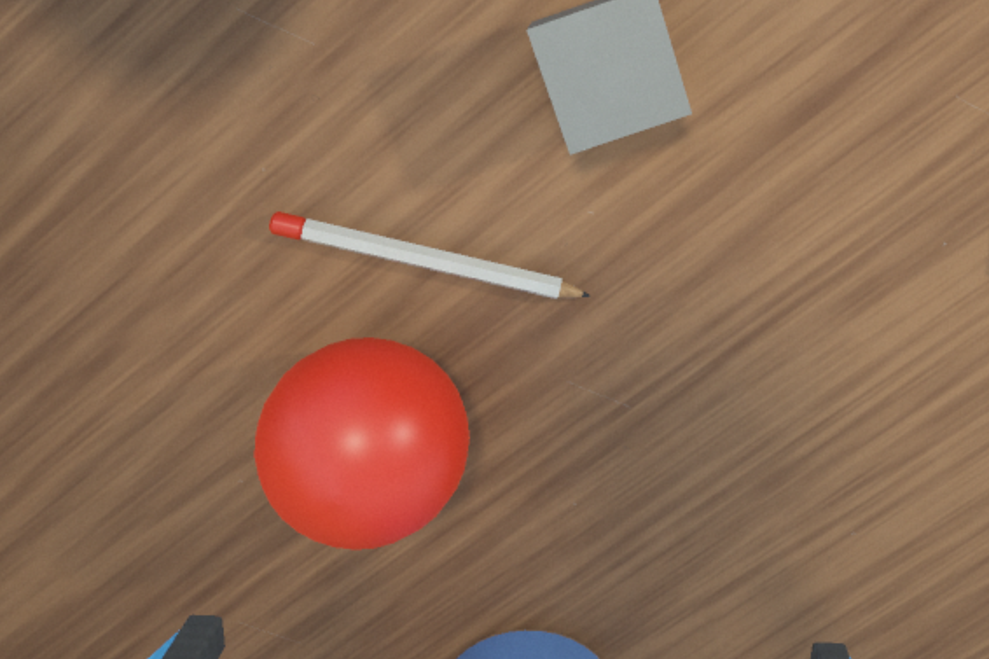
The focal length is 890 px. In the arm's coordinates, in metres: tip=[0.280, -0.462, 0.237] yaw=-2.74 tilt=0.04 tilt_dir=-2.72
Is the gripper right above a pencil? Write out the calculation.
Pencil: pixel (421, 256)
Going straight down, the gripper lands at: (541, 336)
Gap right in the picture ≈ -0.038 m
Gap up in the picture ≈ 0.028 m
Picture right, in the arm's axes = (cos(yaw), sin(yaw)) = (cos(-2.74), sin(-2.74)) = (-0.920, -0.391)
Picture up, in the arm's axes = (-sin(yaw), cos(yaw)) = (0.391, -0.920)
Move = gap right * picture right + gap up * picture up = -0.038 * (-0.920, -0.391) + 0.028 * (0.391, -0.920) = (0.046, -0.011) m
Goal = tip + move = (0.280, -0.462) + (0.046, -0.011) = (0.326, -0.473) m
Distance to move = sqrt(0.046^2 + (-0.011)^2) = 0.047 m
Lined up (within 0.02 m)? 0.047 >= 0.02, so no
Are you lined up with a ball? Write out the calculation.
Ball: pixel (362, 443)
Going straight down, the gripper lands at: (541, 336)
Gap right in the picture ≈ -0.046 m
Gap up in the picture ≈ -0.008 m
Picture right, in the arm's axes = (cos(yaw), sin(yaw)) = (cos(-2.74), sin(-2.74)) = (-0.920, -0.391)
Picture up, in the arm's axes = (-sin(yaw), cos(yaw)) = (0.391, -0.920)
Move = gap right * picture right + gap up * picture up = -0.046 * (-0.920, -0.391) + (-0.008) * (0.391, -0.920) = (0.039, 0.025) m
Goal = tip + move = (0.280, -0.462) + (0.039, 0.025) = (0.319, -0.437) m
Distance to move = sqrt(0.039^2 + 0.025^2) = 0.046 m
Lined up (within 0.02 m)? 0.046 >= 0.02, so no
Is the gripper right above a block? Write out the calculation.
Block: pixel (608, 67)
Going straight down, the gripper lands at: (541, 336)
Gap right in the picture ≈ 0.015 m
Gap up in the picture ≈ 0.091 m
Picture right, in the arm's axes = (cos(yaw), sin(yaw)) = (cos(-2.74), sin(-2.74)) = (-0.920, -0.391)
Picture up, in the arm's axes = (-sin(yaw), cos(yaw)) = (0.391, -0.920)
Move = gap right * picture right + gap up * picture up = 0.015 * (-0.920, -0.391) + 0.091 * (0.391, -0.920) = (0.022, -0.090) m
Goal = tip + move = (0.280, -0.462) + (0.022, -0.090) = (0.302, -0.552) m
Distance to move = sqrt(0.022^2 + (-0.090)^2) = 0.093 m
Lined up (within 0.02 m)? 0.093 >= 0.02, so no
